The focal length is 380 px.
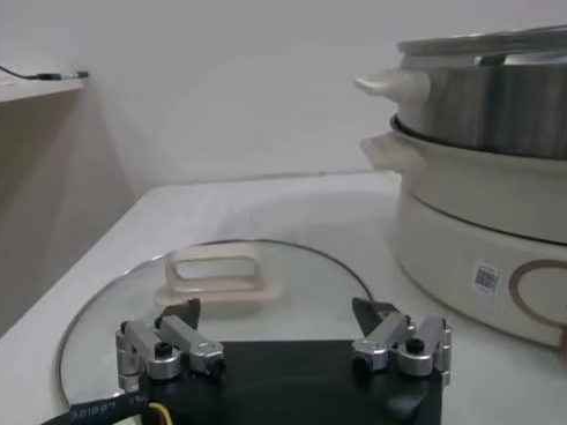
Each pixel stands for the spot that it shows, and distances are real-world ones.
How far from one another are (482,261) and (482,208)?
1.62 inches

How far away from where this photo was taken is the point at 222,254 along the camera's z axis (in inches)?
12.47

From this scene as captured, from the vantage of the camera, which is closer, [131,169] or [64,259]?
[131,169]

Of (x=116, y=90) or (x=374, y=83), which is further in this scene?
(x=116, y=90)

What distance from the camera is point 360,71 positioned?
2.107 feet

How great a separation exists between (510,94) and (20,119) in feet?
2.51

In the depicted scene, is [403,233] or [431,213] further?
[403,233]

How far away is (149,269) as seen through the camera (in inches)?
16.93

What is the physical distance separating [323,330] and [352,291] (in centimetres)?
5.9

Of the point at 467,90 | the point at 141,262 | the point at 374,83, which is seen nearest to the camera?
the point at 467,90

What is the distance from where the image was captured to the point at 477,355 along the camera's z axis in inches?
11.51

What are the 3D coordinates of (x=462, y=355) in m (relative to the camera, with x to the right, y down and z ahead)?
(0.135, 0.107, 0.293)

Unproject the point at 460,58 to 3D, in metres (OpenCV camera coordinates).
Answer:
(0.118, -0.103, 0.262)

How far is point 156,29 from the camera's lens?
61.8 cm

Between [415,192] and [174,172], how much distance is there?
492 millimetres

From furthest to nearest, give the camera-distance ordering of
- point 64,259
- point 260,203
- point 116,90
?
1. point 64,259
2. point 116,90
3. point 260,203

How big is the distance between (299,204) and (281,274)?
8.04 inches

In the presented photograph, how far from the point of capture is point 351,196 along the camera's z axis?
0.61 meters

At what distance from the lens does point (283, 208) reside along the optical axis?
578 millimetres

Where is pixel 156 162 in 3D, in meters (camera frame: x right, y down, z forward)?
(-0.240, -0.095, 0.703)

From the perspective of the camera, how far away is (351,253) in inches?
17.53

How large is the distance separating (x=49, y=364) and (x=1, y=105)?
57.3 cm

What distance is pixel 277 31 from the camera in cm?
61.9
